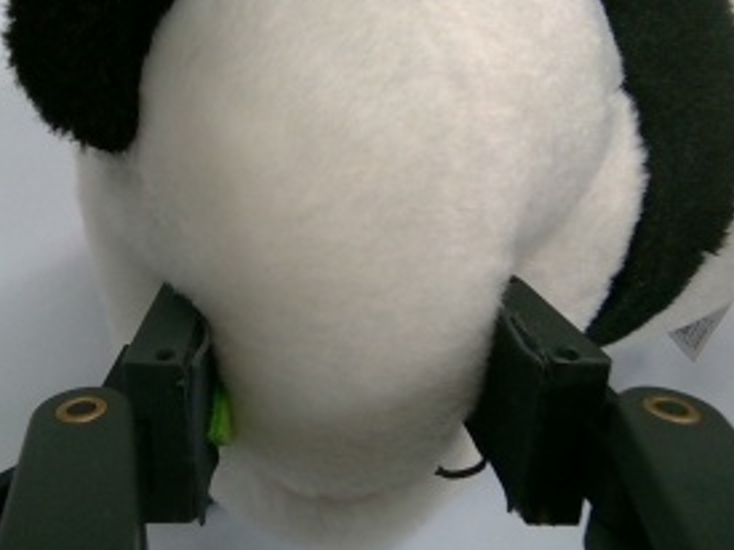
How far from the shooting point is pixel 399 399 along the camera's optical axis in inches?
3.38

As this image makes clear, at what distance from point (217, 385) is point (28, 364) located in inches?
3.19

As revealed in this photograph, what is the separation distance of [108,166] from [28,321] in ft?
0.261

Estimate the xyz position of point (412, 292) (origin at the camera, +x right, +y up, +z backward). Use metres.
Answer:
(0.006, -0.002, -0.078)

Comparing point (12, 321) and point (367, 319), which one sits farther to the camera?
point (12, 321)

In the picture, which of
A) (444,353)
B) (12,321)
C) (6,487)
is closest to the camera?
(6,487)

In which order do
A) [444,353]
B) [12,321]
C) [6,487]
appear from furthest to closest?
[12,321] > [444,353] > [6,487]

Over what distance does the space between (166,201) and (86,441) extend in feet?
0.116

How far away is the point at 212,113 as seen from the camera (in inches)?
2.86

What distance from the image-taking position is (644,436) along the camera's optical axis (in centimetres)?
6.7

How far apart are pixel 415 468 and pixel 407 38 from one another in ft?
0.215

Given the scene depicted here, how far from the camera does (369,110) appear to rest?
7.2 cm

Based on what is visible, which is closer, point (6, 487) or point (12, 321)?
point (6, 487)

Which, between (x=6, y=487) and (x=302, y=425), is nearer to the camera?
(x=6, y=487)

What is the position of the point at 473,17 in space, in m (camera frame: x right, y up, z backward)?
(0.013, 0.032, -0.076)

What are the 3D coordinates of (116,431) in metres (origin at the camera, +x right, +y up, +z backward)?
(-0.028, -0.018, -0.062)

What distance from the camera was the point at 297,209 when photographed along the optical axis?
0.239ft

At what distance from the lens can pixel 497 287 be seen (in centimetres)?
8.6

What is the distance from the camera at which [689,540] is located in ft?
0.177

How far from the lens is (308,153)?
7.1cm

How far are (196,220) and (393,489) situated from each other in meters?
0.056

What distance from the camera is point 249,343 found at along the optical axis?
0.271 feet

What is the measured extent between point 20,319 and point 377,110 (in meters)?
0.121
